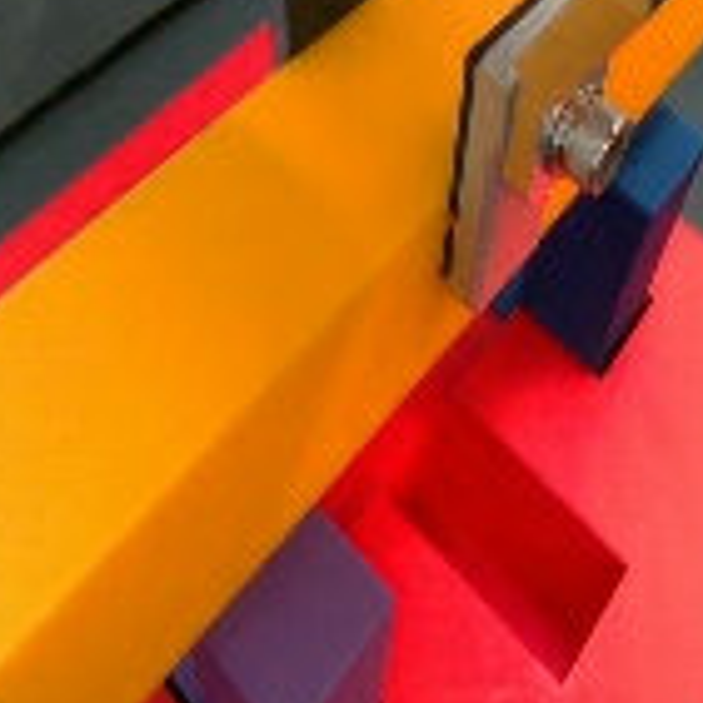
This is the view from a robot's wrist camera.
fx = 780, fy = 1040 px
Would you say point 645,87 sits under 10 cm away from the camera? no
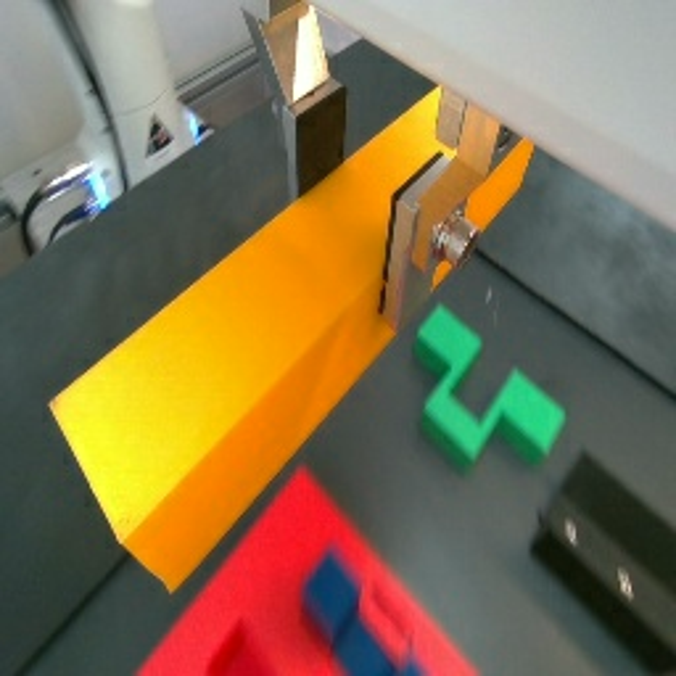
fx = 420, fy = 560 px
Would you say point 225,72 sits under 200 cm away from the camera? yes
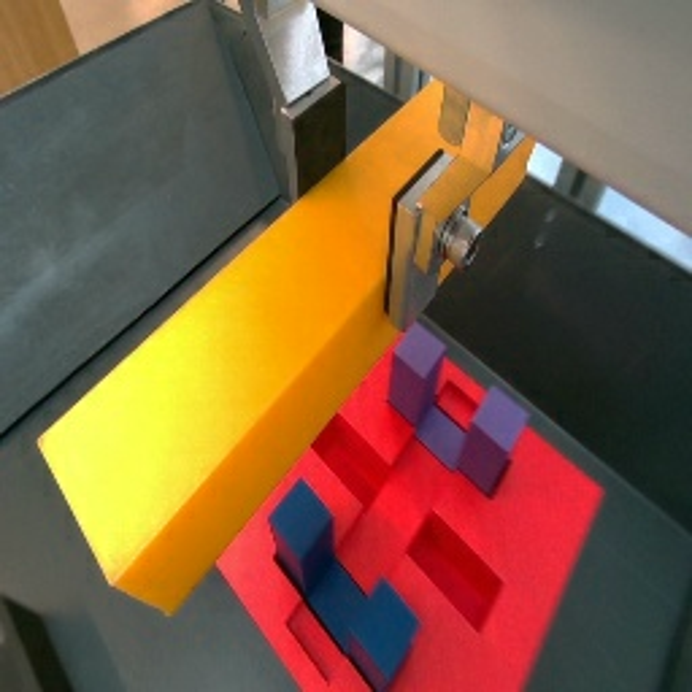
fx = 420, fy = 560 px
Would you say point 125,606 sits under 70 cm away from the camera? yes
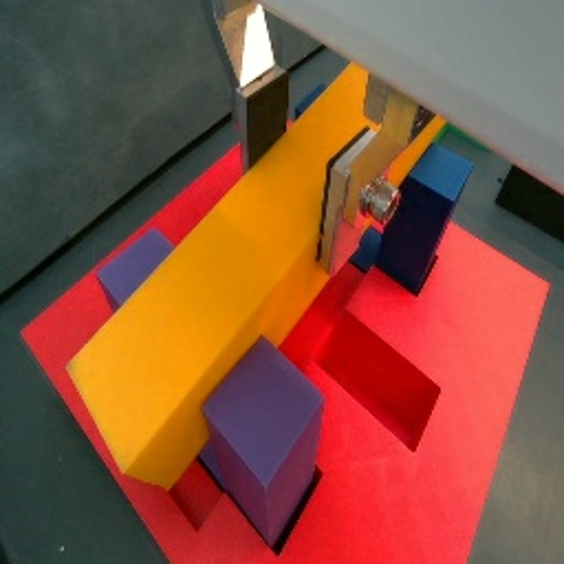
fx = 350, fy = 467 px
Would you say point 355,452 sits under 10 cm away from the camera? no
